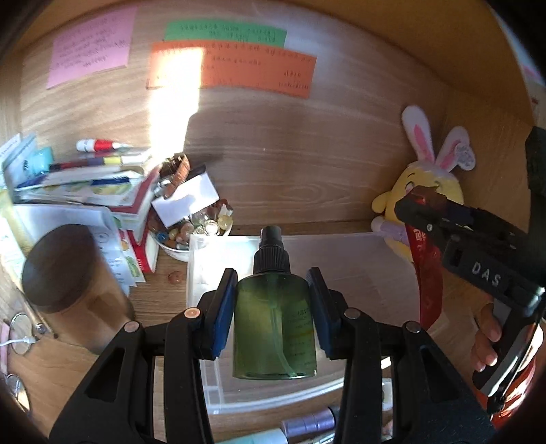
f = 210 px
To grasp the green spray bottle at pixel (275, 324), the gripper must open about 3.5 centimetres.
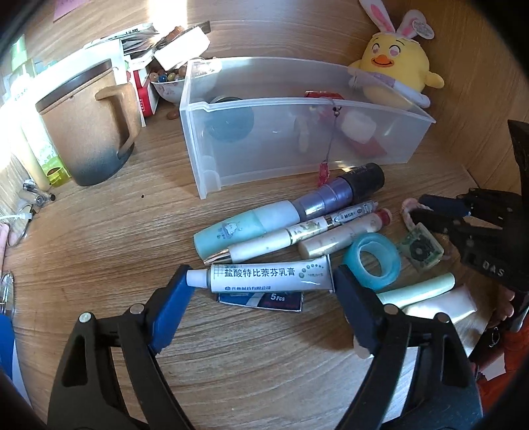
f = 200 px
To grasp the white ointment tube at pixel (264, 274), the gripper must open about 1.5 centimetres.
